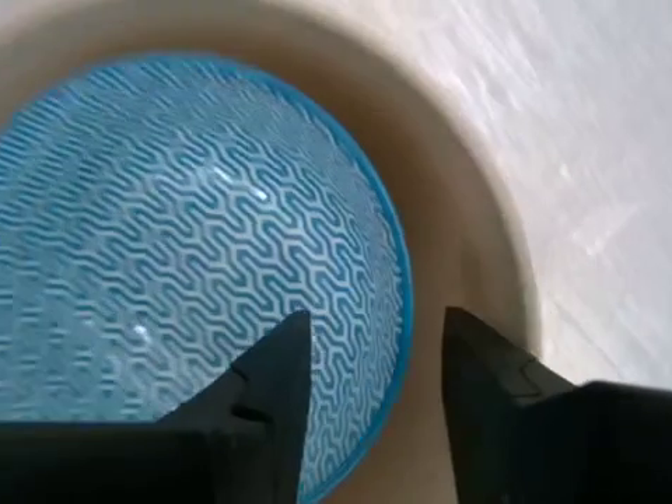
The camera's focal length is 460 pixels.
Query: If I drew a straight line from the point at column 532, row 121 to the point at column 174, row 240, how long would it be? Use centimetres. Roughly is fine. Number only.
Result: 16
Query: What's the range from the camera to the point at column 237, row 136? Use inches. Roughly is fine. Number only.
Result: 5
